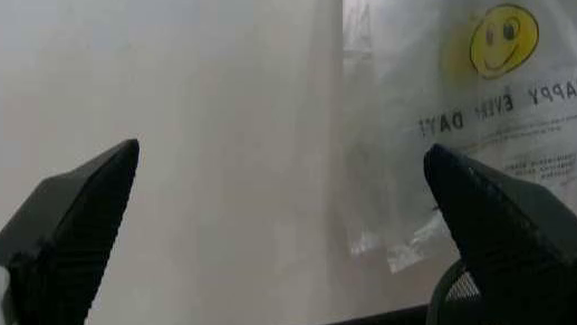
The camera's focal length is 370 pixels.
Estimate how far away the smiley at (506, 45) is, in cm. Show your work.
Physical size ≈ 6.5 cm
Edge pixels: (481, 20), (523, 62)
Size in pixels = √((523 - 481)² + (62 - 20)²) = 59 px
Depth = focal length · physical size / size in pixels = 370 · 6.5 / 59 = 40.8 cm
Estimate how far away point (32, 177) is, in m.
0.426
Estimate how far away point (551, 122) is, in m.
0.418
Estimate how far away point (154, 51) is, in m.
0.404
